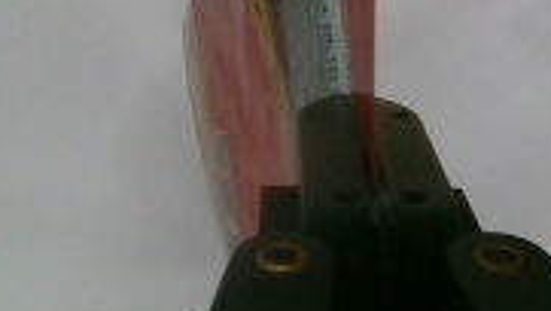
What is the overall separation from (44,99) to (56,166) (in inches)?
1.31

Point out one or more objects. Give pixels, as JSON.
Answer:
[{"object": "packet", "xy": [284, 4]}]

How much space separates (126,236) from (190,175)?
0.139 ft

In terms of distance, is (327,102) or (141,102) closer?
(327,102)

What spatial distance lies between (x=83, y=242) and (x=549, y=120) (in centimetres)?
25.9

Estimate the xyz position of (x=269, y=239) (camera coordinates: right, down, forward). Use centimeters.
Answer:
(-0.1, 1.0, 7.8)

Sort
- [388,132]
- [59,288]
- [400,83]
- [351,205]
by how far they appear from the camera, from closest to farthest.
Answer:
[351,205] → [388,132] → [59,288] → [400,83]

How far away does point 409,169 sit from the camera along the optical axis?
91 mm

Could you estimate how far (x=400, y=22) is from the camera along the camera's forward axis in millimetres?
359

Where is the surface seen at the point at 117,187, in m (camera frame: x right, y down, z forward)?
(-0.077, 0.015, 0.325)

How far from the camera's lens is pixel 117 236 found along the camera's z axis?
323mm

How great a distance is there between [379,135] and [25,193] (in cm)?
25.3

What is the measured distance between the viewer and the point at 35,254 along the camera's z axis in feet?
1.036

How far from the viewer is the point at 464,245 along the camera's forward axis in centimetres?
7.6

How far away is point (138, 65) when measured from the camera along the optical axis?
0.332 m

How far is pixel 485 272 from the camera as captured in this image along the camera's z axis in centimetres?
7.1

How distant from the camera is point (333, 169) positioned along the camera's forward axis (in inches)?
3.62
